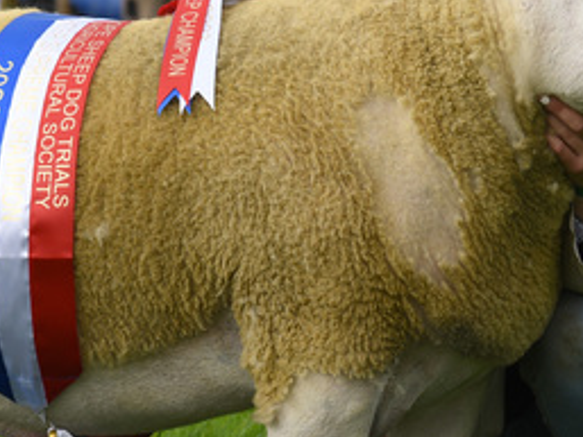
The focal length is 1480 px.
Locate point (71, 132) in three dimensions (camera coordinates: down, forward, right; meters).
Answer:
(-0.13, 2.27, -0.34)

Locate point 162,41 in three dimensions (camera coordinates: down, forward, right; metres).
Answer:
(-0.28, 2.38, -0.21)

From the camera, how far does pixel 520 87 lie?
224 centimetres

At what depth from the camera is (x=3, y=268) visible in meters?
2.24

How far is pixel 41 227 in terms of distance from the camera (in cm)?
224

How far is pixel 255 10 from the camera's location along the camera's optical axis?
7.89 feet

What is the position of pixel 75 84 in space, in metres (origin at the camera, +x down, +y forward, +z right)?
(-0.21, 2.30, -0.34)

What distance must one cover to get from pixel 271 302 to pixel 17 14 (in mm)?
697

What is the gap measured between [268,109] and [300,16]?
0.19 m

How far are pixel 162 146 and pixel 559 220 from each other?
2.09ft

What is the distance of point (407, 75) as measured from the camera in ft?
7.45

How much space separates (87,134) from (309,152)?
1.14ft

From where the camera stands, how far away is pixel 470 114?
2.25 meters

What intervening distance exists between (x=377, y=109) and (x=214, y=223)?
303mm

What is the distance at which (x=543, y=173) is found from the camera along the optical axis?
90.7 inches

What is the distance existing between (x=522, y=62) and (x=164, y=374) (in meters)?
0.74

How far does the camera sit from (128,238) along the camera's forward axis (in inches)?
89.0

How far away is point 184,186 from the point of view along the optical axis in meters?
2.25
